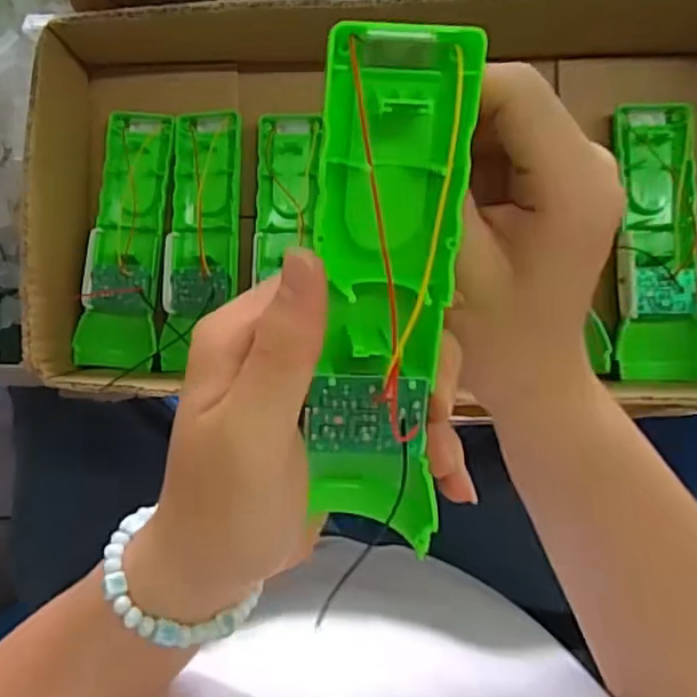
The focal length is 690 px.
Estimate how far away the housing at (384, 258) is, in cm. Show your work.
Opposite edges: (408, 25), (367, 520)
True size ≈ 14.7 cm
Size in the image = sqrt((408 - 367)^2 + (520 - 25)^2) = 497 px
Distance from the camera = focal length * true size / size in the image = 690 * 14.7 / 497 = 20.4 cm
